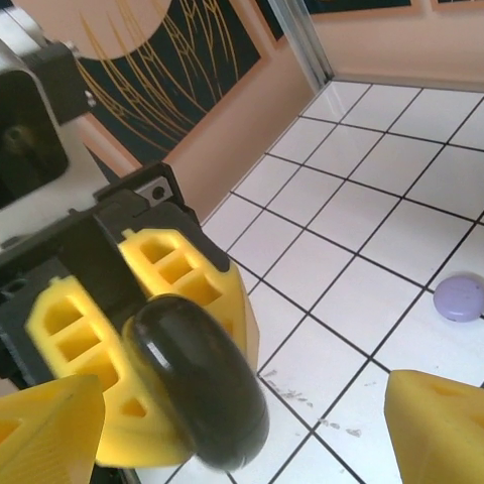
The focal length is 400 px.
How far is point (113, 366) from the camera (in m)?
0.113
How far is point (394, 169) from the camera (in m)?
0.565
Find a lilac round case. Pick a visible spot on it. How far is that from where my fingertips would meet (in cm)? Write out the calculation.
Where the fingertips would meet: at (243, 393), depth ≈ 9.3 cm
Lilac round case: at (462, 296), depth ≈ 39.7 cm
Ahead = object depth − fingertip depth = 39.7 − 9.3 = 30.4 cm
Right of the fingertips ≈ 22.7 cm
Down from the fingertips ≈ 1.7 cm
Distance = √(ahead² + right² + down²) = √(30.4² + 22.7² + 1.7²) = 38.0 cm
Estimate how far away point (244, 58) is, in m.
0.739
